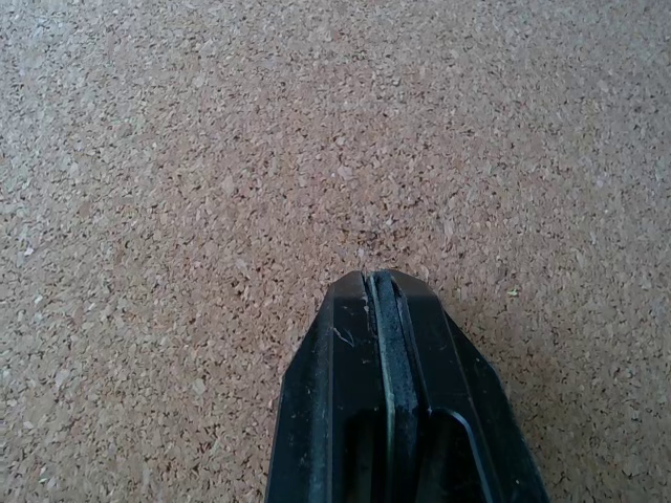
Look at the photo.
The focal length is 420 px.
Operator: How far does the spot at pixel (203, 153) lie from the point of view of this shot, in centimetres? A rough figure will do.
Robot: 12
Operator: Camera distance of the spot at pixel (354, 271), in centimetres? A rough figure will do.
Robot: 10
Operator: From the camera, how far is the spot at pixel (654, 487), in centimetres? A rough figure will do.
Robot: 9
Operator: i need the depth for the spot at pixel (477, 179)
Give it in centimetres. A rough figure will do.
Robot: 12
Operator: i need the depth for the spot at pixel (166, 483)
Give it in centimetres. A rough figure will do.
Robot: 9
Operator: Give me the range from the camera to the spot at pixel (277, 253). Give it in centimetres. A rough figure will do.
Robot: 11
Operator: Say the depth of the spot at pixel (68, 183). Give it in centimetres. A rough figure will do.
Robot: 12
